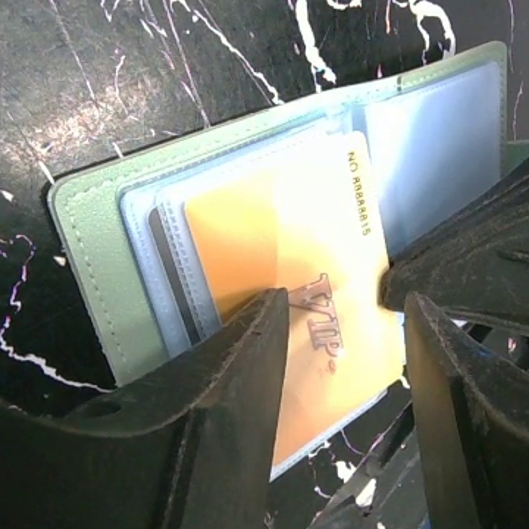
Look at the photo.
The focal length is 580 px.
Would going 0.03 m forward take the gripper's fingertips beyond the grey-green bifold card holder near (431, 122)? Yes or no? No
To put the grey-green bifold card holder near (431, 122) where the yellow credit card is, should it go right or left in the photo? Left
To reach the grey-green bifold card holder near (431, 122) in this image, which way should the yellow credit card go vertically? Up
